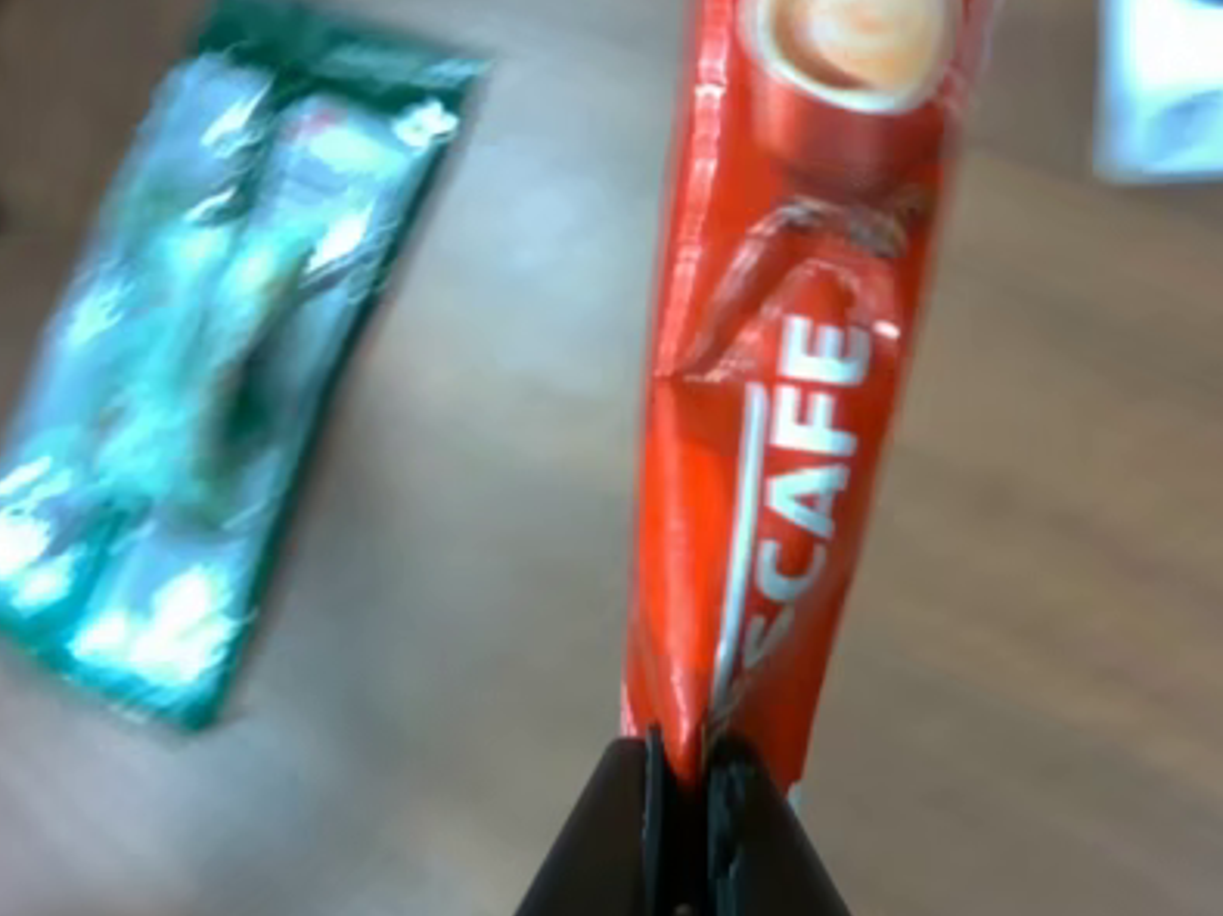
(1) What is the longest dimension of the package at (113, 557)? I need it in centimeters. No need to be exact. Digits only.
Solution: 29
